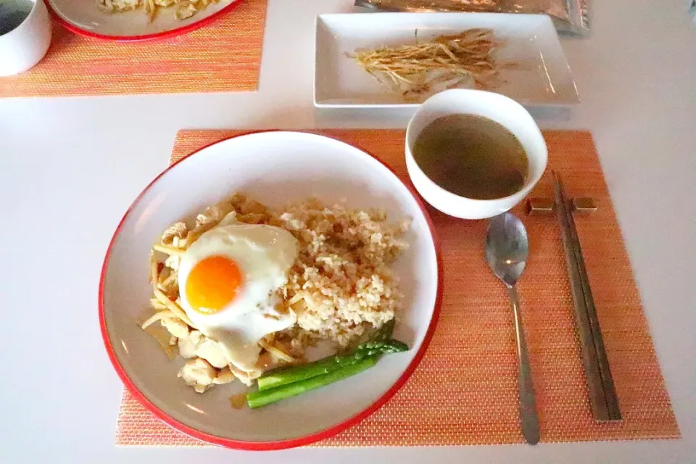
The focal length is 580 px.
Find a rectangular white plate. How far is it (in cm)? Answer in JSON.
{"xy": [401, 28], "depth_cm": 60.8}
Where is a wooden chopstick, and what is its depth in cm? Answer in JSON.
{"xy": [586, 316], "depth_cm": 44.7}
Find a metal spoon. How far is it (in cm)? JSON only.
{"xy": [510, 271], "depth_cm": 46.8}
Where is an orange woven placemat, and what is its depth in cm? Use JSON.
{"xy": [486, 330], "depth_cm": 45.2}
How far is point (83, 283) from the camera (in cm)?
48.7
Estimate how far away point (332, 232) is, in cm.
47.0
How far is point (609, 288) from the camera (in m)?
0.467
